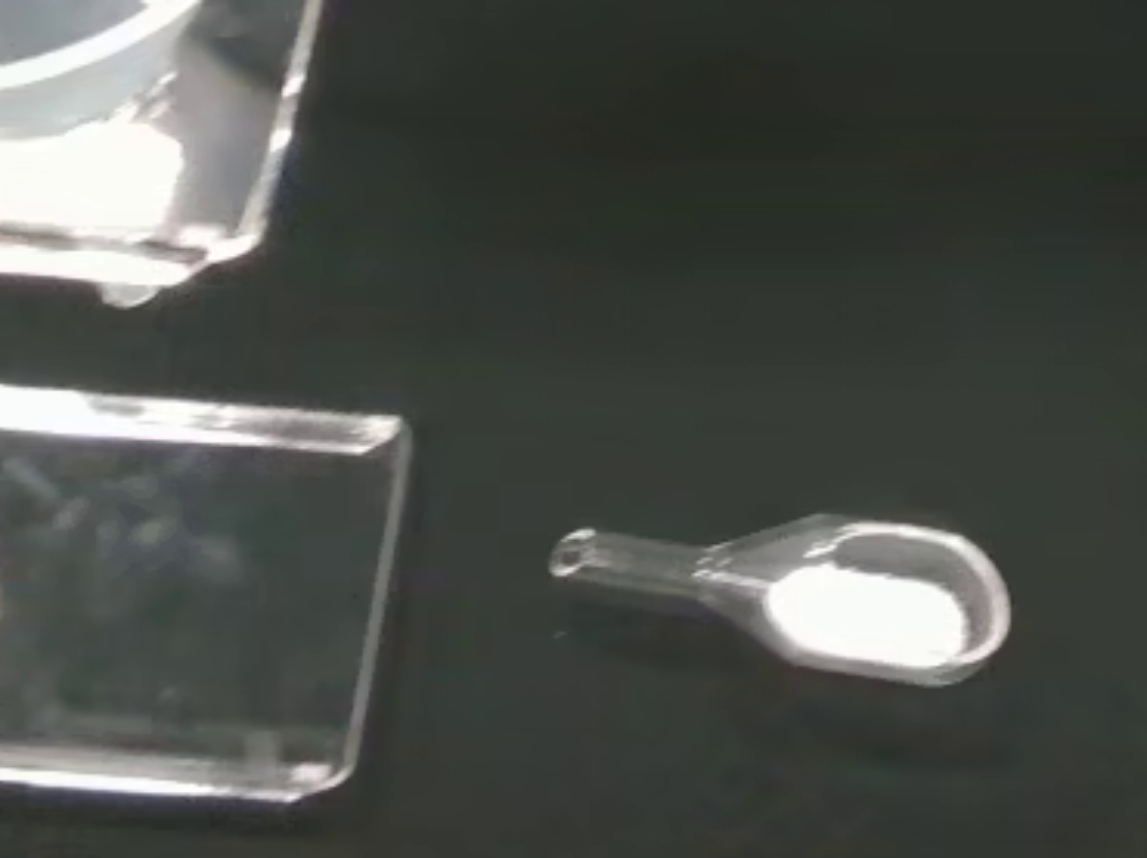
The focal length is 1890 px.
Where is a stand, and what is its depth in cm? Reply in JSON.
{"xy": [48, 605], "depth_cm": 44.1}
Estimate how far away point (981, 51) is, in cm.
57.8
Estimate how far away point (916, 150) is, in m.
0.551
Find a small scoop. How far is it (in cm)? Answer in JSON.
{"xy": [826, 599], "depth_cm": 45.0}
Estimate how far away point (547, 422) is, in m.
0.483
